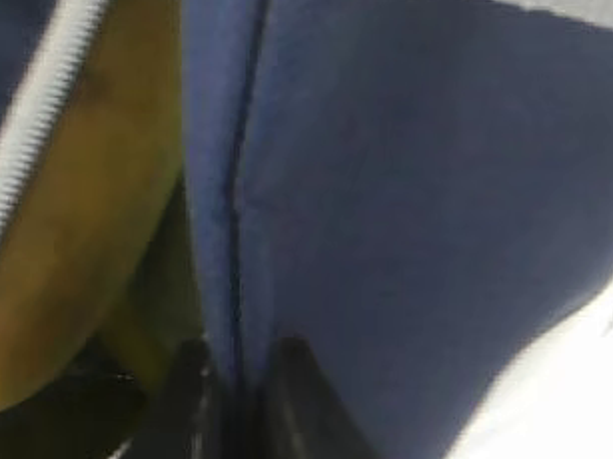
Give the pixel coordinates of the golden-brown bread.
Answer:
(76,204)

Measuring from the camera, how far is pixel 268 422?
0.323ft

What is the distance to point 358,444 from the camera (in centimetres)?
9.3

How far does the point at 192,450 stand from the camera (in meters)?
0.09

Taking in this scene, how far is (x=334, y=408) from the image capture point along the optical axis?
0.10 metres

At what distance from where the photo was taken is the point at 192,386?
0.339 feet

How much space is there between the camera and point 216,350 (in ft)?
0.36
